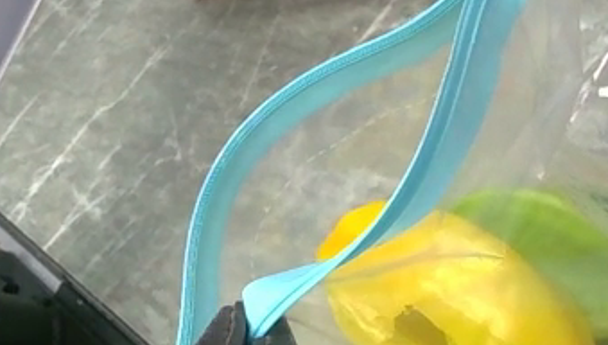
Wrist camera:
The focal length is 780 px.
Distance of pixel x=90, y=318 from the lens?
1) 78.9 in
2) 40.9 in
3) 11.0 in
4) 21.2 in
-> 4
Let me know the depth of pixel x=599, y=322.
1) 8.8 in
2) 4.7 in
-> 1
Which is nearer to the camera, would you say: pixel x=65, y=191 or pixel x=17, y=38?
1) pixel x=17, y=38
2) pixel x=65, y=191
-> 2
